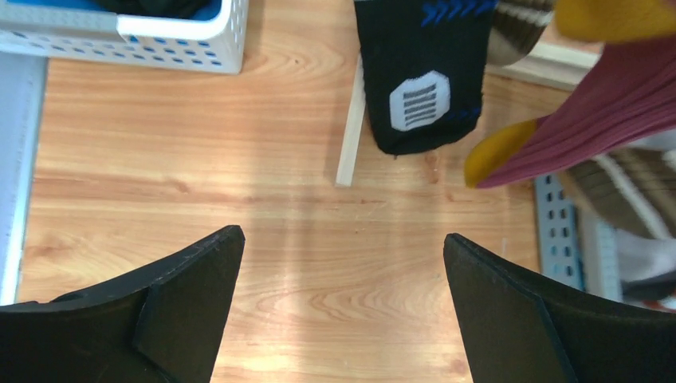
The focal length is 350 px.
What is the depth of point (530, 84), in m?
0.321
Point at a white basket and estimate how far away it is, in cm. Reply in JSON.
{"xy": [43, 31], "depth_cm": 21.6}
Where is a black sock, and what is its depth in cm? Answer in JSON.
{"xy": [423, 36], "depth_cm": 20.7}
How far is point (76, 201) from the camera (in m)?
0.269
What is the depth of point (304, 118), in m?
0.295
